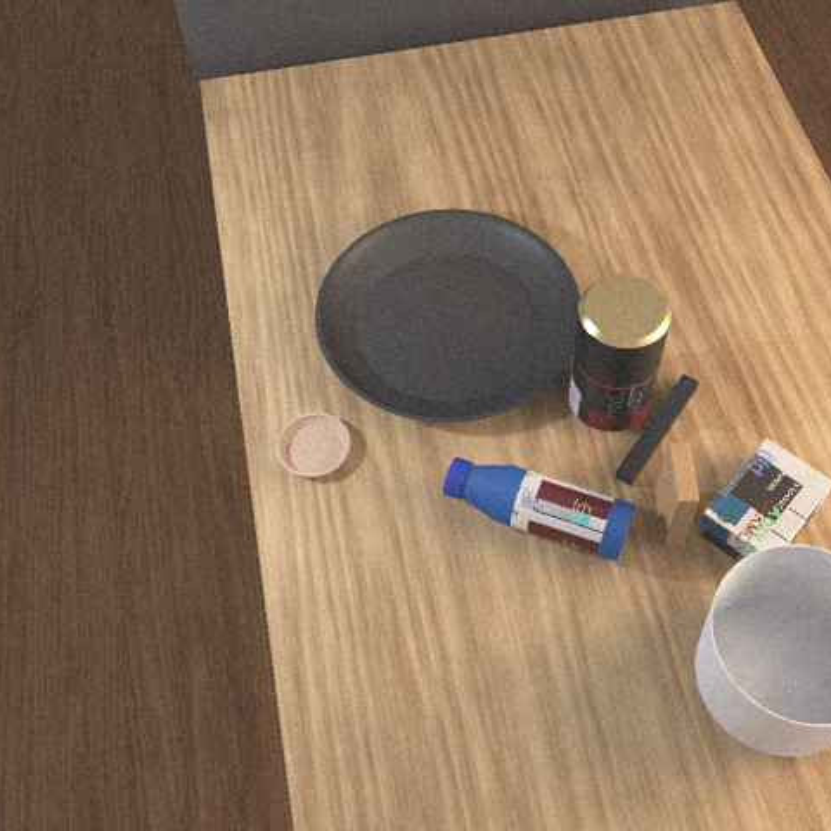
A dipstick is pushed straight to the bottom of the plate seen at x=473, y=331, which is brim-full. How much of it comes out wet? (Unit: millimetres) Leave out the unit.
20
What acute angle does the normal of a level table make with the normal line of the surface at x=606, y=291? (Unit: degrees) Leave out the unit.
0
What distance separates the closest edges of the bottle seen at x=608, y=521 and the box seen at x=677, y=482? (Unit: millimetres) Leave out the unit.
21
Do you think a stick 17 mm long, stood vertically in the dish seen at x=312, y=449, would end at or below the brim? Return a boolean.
False
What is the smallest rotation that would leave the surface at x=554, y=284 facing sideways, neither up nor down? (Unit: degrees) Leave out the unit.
55
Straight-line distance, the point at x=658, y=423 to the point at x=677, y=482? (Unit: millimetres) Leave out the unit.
108
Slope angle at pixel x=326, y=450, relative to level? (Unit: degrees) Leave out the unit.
0
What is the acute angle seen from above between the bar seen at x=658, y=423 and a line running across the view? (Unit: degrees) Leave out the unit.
55
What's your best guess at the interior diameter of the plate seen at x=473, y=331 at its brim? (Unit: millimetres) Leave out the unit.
210
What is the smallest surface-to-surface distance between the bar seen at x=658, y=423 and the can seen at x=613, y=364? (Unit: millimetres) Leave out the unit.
6
